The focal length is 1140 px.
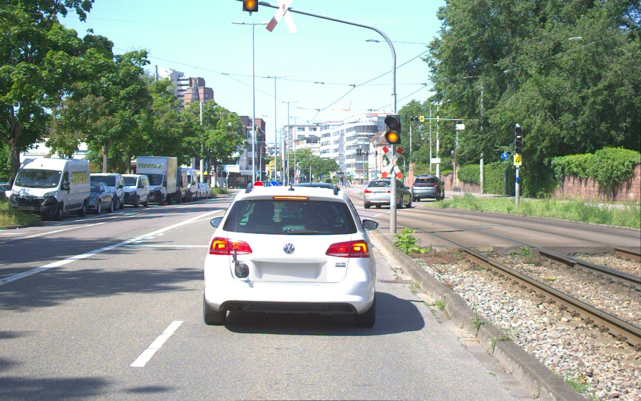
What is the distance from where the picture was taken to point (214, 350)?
10.1 metres

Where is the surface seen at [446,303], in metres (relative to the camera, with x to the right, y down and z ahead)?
(1.58, 1.31, 14.07)

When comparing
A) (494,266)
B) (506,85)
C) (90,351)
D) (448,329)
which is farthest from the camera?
(506,85)

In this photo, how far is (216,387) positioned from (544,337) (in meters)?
3.94

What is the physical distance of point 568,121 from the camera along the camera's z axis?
6693 centimetres

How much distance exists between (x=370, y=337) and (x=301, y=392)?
3055 millimetres

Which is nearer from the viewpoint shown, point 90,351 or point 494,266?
point 90,351

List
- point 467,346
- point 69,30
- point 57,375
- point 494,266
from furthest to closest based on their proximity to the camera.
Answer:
point 69,30, point 494,266, point 467,346, point 57,375

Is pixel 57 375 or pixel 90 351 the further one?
pixel 90 351

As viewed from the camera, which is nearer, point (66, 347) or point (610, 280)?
point (66, 347)

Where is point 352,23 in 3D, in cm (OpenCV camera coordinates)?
(87, -434, 2896)

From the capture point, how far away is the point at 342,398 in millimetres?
7880

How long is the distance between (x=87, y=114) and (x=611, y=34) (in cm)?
2988

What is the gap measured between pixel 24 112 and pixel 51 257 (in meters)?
31.3

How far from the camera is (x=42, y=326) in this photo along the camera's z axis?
1154 cm

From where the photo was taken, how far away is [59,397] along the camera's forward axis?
311 inches

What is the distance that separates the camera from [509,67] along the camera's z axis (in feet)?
227

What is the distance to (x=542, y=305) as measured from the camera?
13.9m

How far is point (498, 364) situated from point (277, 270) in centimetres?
230

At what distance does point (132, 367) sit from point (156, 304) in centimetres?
448

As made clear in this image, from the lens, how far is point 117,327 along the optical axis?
1159cm

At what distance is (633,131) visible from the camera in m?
69.0

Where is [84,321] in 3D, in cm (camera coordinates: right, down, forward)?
(-245, 130, 1198)
